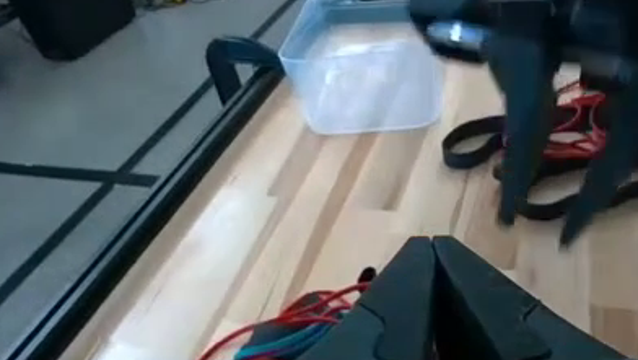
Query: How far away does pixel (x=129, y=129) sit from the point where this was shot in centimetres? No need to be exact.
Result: 244 cm.
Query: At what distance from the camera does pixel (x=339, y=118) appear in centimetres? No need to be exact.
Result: 48 cm.
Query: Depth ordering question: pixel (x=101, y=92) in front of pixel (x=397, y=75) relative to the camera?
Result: No.
